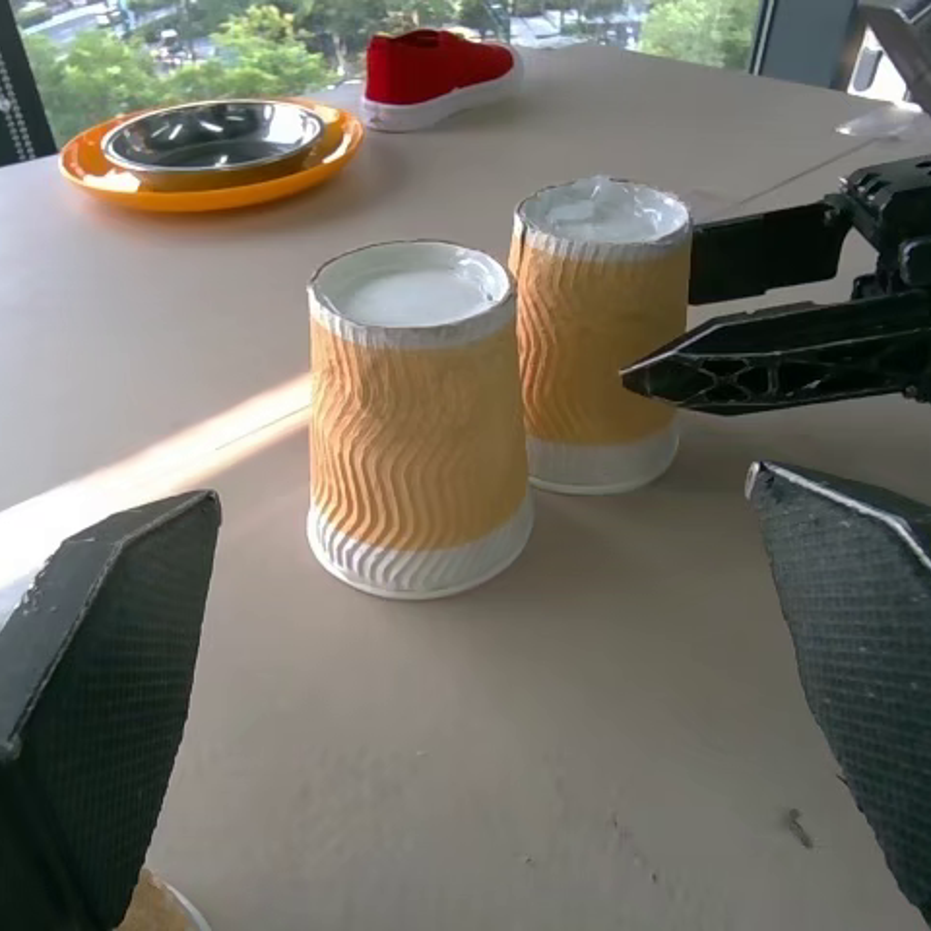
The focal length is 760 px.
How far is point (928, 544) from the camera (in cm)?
7.0
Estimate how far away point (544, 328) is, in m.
0.243
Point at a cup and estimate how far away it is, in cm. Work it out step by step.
Position in the image: (419, 499)
Edge pixels: (419, 241), (419, 598)
Size in the image = 598 - 241 = 357 px
True size: about 10.7 cm
Distance = focal length * true size / size in the image = 760 * 10.7 / 357 = 22.8 cm
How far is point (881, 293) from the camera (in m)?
0.221
